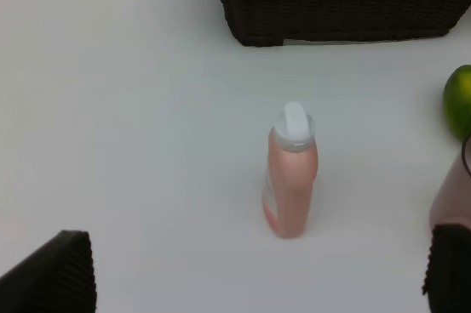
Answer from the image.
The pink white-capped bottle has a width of 3.4 cm.
